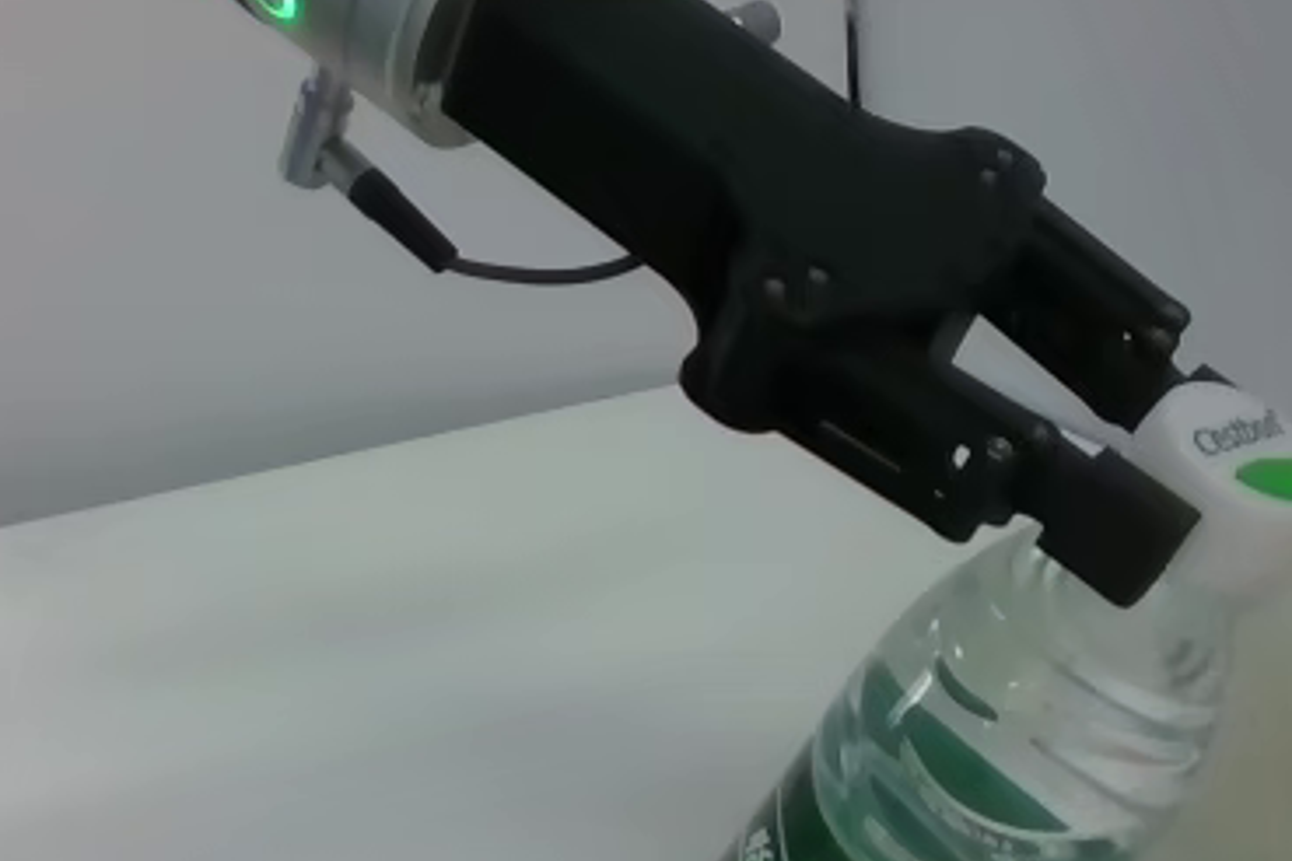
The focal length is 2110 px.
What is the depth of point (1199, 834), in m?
0.52
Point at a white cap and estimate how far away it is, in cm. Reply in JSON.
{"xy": [1258, 484], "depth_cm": 35.5}
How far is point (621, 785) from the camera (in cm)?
59.5
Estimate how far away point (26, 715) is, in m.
0.68
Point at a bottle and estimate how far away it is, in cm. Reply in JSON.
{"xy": [1024, 736], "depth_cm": 36.2}
